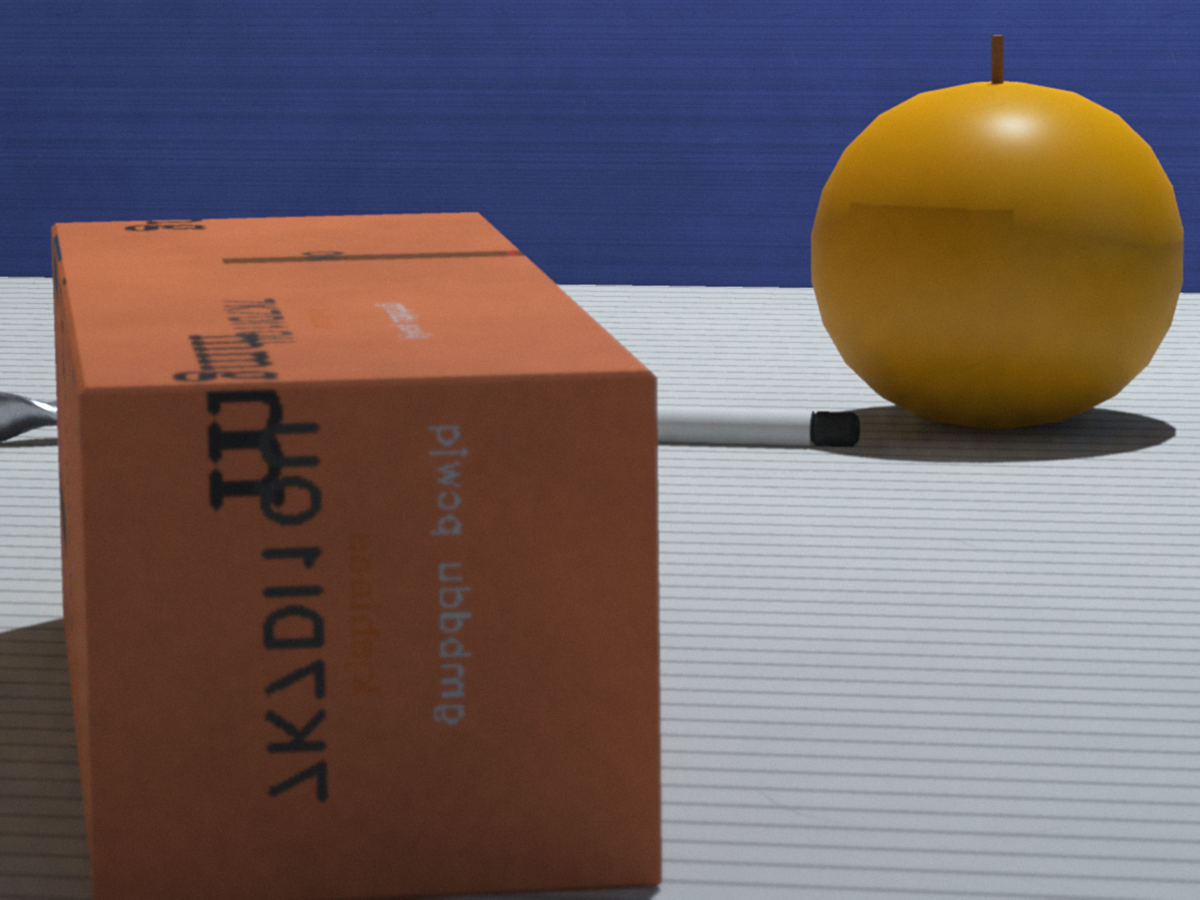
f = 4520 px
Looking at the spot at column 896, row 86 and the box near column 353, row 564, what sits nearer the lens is the box near column 353, row 564.
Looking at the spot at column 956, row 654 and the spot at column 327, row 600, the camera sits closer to the spot at column 327, row 600.
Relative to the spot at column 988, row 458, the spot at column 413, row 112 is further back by 659 millimetres.
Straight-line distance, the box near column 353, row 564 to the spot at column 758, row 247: 1003 millimetres.
